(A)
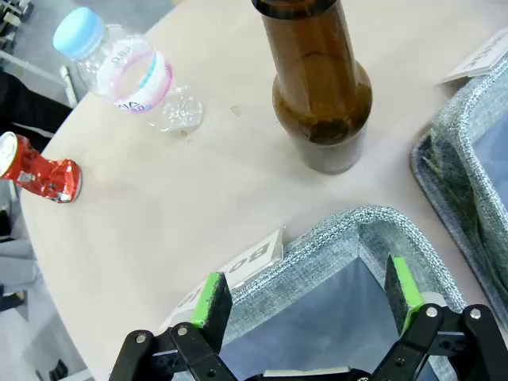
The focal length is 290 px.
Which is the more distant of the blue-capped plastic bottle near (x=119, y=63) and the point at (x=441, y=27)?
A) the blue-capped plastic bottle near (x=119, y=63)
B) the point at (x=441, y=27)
B

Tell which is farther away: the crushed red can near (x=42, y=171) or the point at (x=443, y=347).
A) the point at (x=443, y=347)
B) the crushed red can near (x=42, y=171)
B

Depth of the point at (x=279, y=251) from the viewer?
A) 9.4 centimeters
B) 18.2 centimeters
B

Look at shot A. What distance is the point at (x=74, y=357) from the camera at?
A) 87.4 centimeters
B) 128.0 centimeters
B

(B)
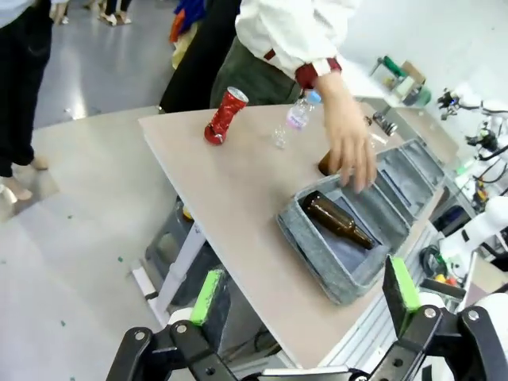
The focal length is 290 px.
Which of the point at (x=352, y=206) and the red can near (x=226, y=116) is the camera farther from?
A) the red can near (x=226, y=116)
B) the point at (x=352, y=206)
B

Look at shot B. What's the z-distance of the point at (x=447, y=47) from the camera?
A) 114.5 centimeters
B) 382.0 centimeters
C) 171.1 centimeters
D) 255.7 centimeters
D

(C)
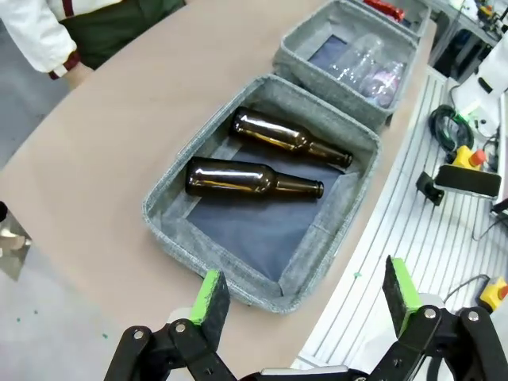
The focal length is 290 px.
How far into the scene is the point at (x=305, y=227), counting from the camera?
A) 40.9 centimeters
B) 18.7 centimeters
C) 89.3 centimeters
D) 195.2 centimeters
A

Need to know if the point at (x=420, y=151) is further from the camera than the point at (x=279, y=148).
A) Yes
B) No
A

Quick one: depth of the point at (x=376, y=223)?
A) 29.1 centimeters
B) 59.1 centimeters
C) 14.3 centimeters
B

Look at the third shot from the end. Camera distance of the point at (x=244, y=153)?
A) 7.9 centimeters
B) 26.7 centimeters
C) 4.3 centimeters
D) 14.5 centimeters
B

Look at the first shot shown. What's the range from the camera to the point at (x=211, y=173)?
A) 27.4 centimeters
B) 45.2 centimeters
A

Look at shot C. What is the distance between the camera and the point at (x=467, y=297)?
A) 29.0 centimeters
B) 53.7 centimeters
B

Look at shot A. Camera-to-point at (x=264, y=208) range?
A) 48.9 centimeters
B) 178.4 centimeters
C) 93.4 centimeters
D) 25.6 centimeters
D

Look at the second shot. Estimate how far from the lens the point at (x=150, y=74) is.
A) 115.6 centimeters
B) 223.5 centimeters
B

